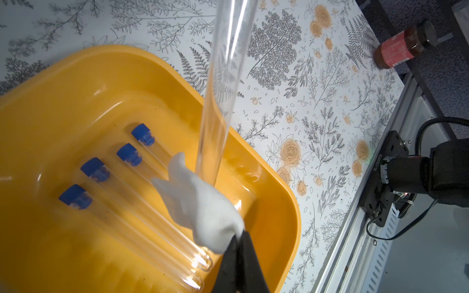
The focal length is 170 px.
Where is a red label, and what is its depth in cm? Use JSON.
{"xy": [396, 54], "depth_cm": 34.8}
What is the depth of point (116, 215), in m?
0.16
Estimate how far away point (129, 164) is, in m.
0.16
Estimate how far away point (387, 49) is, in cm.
35.9
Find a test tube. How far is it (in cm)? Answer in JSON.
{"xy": [75, 197], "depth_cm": 14.2}
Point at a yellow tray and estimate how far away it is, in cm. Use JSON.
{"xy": [70, 115], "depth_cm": 13.9}
